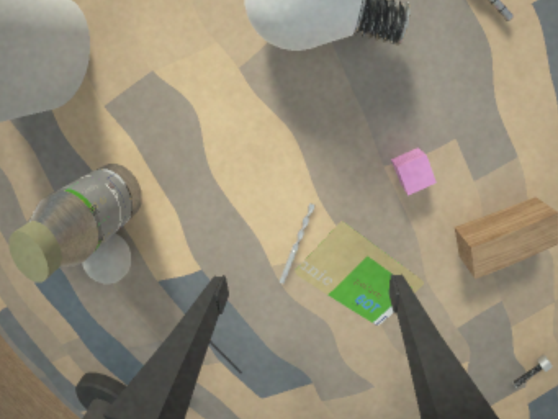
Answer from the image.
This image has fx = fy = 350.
**Q: distance between the card @ (x=354, y=272) and the block @ (x=413, y=171) in mm? No need to be exact. Number only.**
90

**What's the z-distance of the card @ (x=354, y=272) from the camera in mm? No need to be exact. Number only.**
250

**What depth would a depth sensor at the camera report for the block @ (x=413, y=171) in mm? No need to be exact. Number only.**
198

